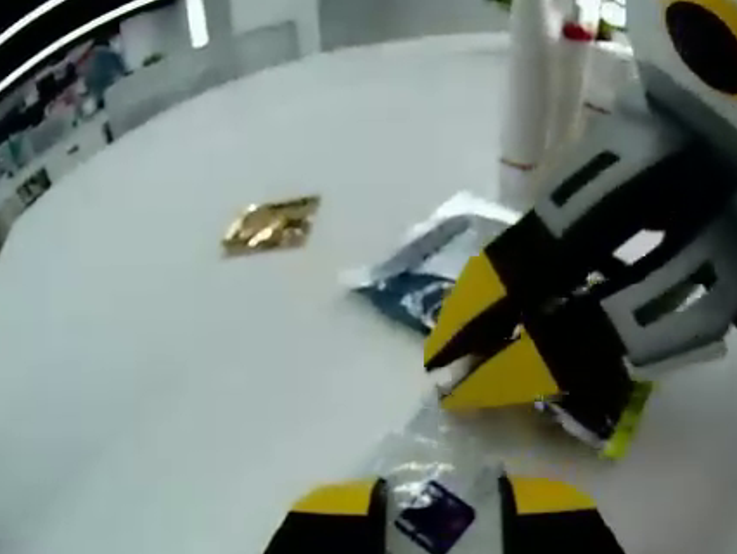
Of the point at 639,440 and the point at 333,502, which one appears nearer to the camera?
the point at 333,502

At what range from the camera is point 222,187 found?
32.3 cm

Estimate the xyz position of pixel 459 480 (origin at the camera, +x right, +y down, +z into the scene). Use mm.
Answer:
(31, 73, 114)

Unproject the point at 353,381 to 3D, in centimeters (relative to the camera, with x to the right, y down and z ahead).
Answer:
(-0.7, 4.4, 15.4)

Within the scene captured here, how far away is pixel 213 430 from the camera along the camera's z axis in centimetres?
14.4

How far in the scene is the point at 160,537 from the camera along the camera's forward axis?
0.108 m

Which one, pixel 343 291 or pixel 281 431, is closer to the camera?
pixel 281 431

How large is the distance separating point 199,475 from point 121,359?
103 millimetres

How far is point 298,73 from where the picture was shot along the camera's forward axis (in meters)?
0.741

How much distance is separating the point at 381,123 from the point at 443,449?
0.351 m

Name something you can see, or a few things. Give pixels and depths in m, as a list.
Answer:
- blue label [436, 516]: 0.106 m
- gold sachet [269, 222]: 0.258 m
- white table [172, 400]: 0.159 m

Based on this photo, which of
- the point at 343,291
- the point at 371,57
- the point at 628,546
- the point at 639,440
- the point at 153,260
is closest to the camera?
the point at 628,546

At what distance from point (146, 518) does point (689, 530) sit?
228 millimetres

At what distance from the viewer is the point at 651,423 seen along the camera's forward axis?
11.2cm

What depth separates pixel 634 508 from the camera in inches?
3.50

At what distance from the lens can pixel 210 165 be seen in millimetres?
377

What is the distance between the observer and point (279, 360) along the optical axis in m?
0.168

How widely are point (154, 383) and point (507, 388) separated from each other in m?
0.174
